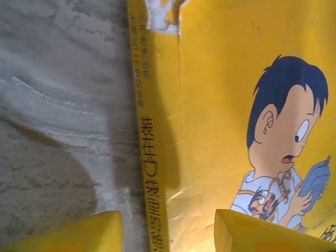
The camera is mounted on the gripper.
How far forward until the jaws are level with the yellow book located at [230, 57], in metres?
0.021
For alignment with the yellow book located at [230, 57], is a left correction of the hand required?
no
